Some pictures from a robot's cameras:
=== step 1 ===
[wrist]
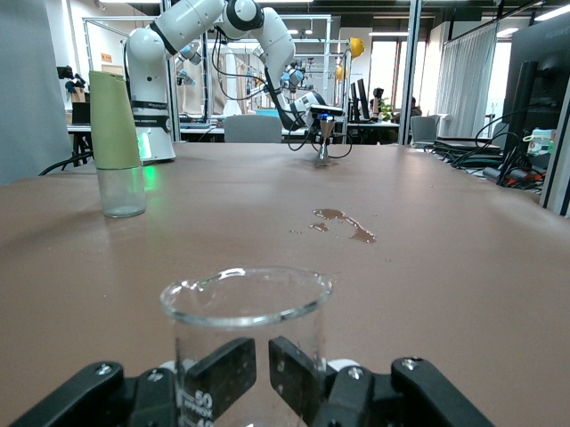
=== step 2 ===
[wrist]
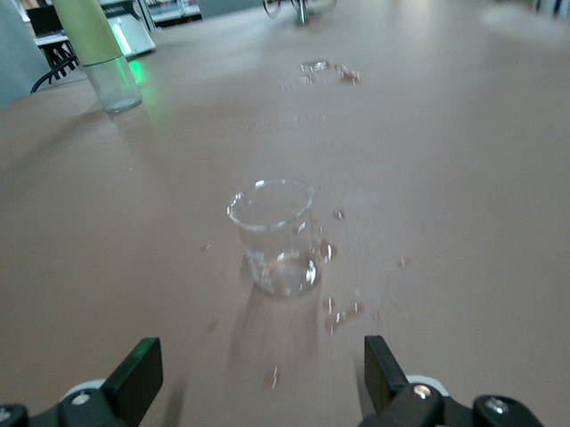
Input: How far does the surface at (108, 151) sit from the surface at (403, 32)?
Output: around 63.4 cm
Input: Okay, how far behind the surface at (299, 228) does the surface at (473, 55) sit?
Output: around 25.2 cm
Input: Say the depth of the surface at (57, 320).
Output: around 24.5 cm
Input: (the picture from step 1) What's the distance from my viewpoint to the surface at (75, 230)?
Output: around 52.8 cm
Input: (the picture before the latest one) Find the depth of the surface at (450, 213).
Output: around 63.1 cm
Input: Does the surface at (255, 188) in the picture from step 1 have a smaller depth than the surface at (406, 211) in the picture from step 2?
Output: no
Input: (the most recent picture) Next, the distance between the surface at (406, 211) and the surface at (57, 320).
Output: around 27.1 cm
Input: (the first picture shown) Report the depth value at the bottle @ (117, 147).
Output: around 55.5 cm
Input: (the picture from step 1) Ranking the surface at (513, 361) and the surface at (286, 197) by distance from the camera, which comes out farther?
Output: the surface at (286, 197)
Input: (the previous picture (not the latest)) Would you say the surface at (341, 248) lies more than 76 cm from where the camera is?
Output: no
